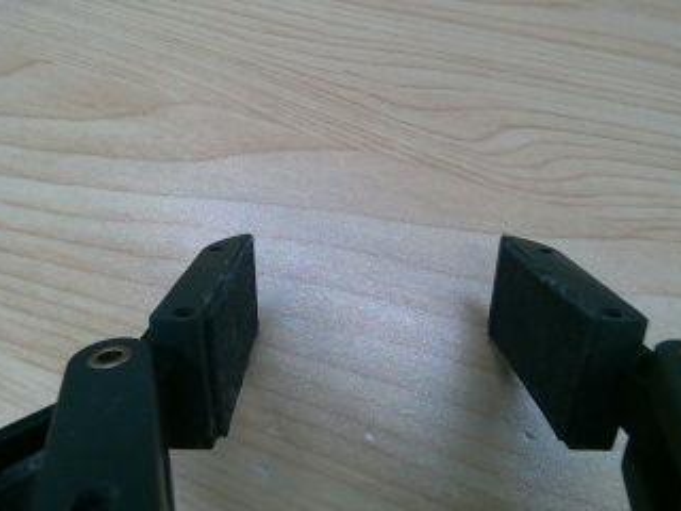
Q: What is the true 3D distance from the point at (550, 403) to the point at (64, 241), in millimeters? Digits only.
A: 120
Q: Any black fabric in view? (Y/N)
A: N
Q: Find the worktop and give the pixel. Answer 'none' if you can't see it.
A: (345, 137)
